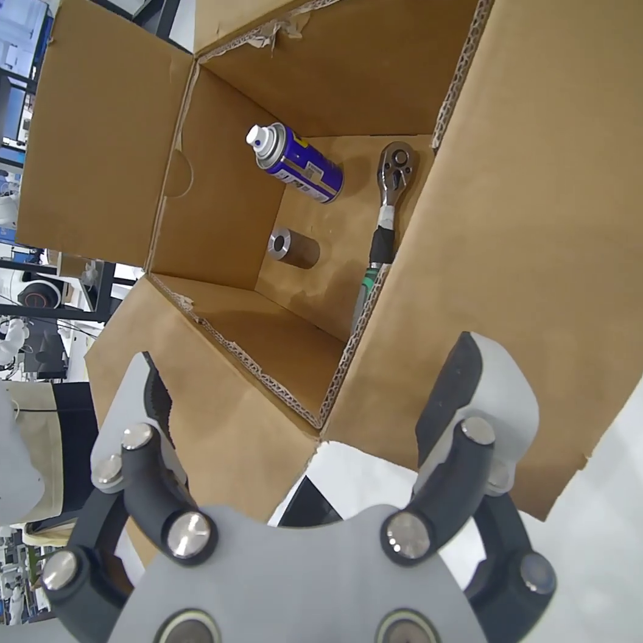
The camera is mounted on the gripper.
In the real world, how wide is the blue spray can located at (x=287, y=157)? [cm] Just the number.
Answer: 4.5
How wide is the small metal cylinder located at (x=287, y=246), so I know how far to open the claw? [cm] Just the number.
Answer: 3.6
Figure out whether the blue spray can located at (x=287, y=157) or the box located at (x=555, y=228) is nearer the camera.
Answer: box
